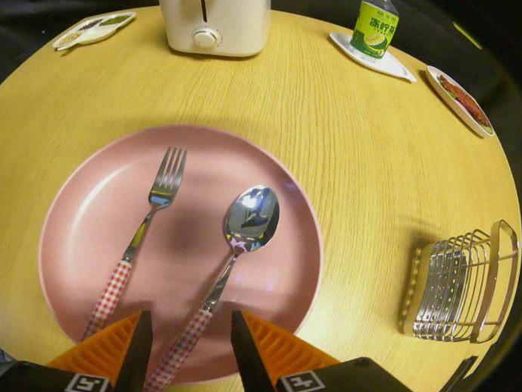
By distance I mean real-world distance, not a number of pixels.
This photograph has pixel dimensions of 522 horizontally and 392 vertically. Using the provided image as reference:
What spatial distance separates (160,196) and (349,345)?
0.205 metres

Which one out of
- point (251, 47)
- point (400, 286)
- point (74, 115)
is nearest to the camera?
point (400, 286)

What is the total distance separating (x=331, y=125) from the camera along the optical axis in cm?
24.7

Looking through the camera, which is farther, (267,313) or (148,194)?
(148,194)

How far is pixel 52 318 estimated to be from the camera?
0.123 meters

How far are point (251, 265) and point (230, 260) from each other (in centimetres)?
1.6

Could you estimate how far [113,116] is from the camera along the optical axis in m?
0.215

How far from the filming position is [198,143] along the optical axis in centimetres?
19.2

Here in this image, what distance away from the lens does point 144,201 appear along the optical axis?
0.175 m

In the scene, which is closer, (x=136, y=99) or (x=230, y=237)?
(x=230, y=237)

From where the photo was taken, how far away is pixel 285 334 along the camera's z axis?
4.39 inches

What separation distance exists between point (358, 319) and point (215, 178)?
0.575 ft

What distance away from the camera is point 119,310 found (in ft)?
0.449

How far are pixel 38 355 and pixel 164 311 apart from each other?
142mm

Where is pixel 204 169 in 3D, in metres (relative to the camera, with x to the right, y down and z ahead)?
(-0.044, -0.025, 0.194)

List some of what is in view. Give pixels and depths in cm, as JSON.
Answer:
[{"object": "spoon", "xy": [226, 271], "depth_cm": 16.1}, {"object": "pink plate", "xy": [81, 212], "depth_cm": 15.9}]

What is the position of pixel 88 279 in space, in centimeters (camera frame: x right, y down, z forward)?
(-12.5, 7.0, 14.1)

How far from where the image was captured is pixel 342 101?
0.271 meters
